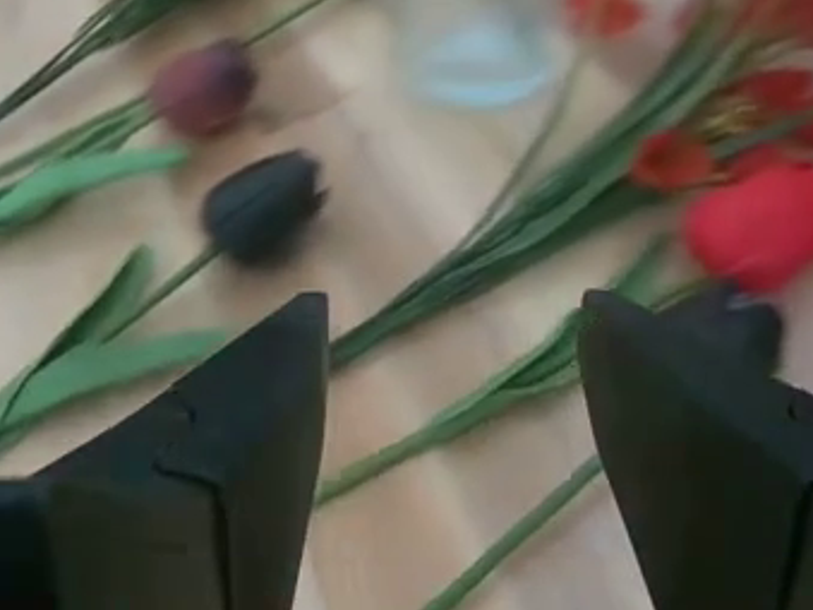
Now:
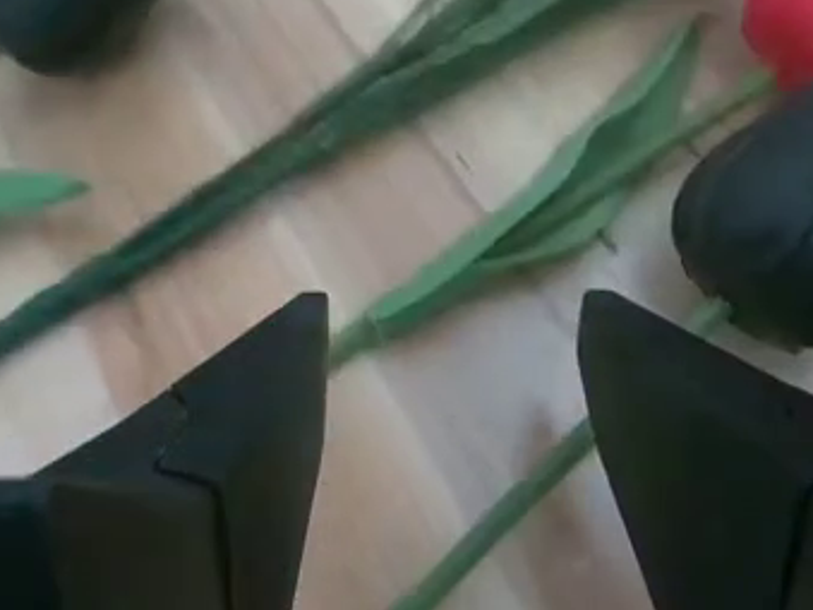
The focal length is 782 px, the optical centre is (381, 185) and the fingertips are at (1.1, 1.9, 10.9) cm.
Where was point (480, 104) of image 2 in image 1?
[512, 291]
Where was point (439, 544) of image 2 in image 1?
[465, 566]
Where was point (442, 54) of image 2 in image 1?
[488, 258]
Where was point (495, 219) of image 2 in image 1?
[515, 363]
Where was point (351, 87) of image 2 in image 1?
[430, 278]
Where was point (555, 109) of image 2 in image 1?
[561, 294]
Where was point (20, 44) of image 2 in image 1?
[233, 250]
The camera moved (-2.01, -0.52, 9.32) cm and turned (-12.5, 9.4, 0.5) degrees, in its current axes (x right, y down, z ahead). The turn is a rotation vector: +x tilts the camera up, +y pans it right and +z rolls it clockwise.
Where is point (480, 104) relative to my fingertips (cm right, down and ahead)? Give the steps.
In image 1: (512, 291)
Lens distortion: small
With the camera's turn undone = (512, 291) rotated by (12.5, -9.4, -0.5) degrees = (382, 118)
Disparity in x = 382 − 480 = -98 px
Pixels from centre = 382 − 381 = 1 px
Depth = (focal length × move right − pixels from centre × move ahead) / disparity = (782 × (-2.01) − 1 × 9.32) / (-98) = (-1571.82 − 9.32) / (-98) = -1581.14 / (-98) = 16.1 cm
Right of the camera = (x − centre x) × depth / focal length = (480 − 381) × 16.1 / 782 = 2.0 cm
Down from the camera = (y − centre y) × depth / focal length = (104 − 185) × 16.1 / 782 = -1.7 cm
From the fingertips = (right, down, depth) − fingertips = (2.0, -1.7, 16.1) − (1.1, 1.9, 10.9) = (0.9, -3.6, 5.2) cm
Between the fingers? no
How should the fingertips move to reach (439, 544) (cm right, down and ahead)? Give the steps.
In image 1: (465, 566)
Lens distortion: small
With the camera's turn undone = (465, 566) rotated by (12.5, -9.4, -0.5) degrees = (337, 371)
Disparity in y = 371 − 544 = -173 px
Pixels from centre = 371 − 185 = 186 px
Depth = (focal length × move down − pixels from centre × move ahead) / disparity = (782 × (-0.52) − 186 × 9.32) / (-173) = (-406.64 − 1733.52) / (-173) = -2140.16 / (-173) = 12.4 cm
Right of the camera = (x − centre x) × depth / focal length = (439 − 381) × 12.4 / 782 = 0.9 cm
Down from the camera = (y − centre y) × depth / focal length = (544 − 185) × 12.4 / 782 = 5.7 cm
From the fingertips = (right, down, depth) − fingertips = (0.9, 5.7, 12.4) − (1.1, 1.9, 10.9) = (-0.2, 3.8, 1.5) cm
Between the fingers? no
